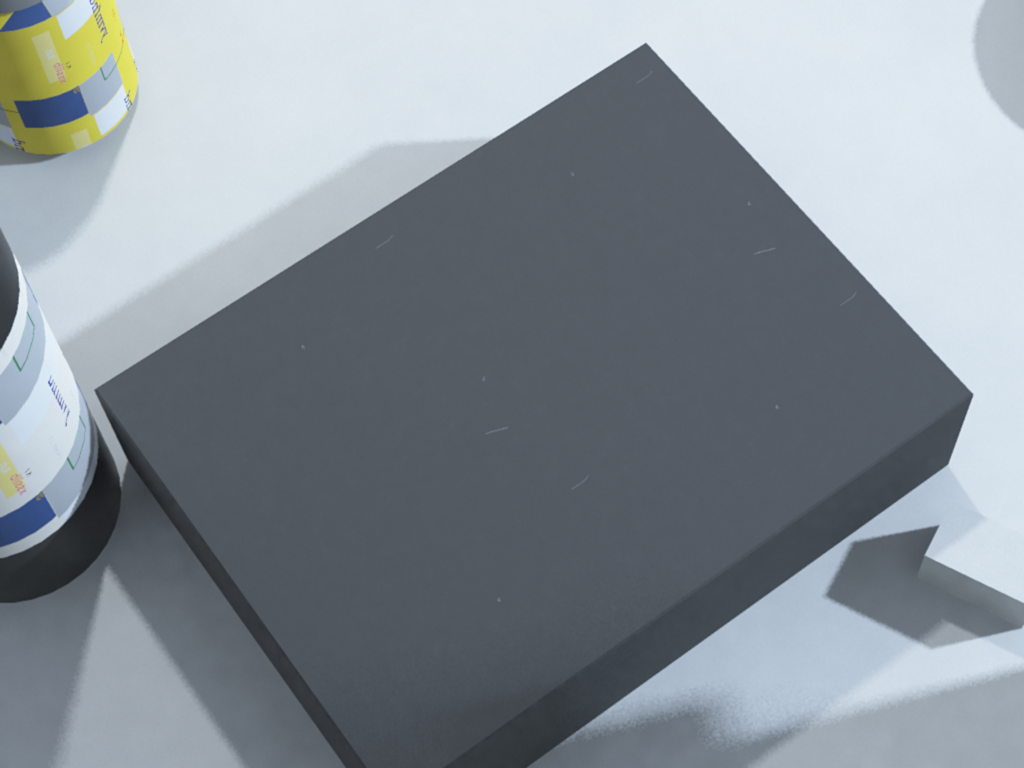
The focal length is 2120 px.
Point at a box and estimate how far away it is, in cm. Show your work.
Position in the image: (534, 428)
Edges: (245, 624), (813, 222)
Span in the image = √((813 - 245)² + (624 - 222)²) = 696 px
True span ≈ 23.7 cm
Depth = focal length × true span / span in the image = 2120 × 23.7 / 696 = 72.2 cm
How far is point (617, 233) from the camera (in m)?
0.733
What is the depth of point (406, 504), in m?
0.691
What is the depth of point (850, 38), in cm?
83.6
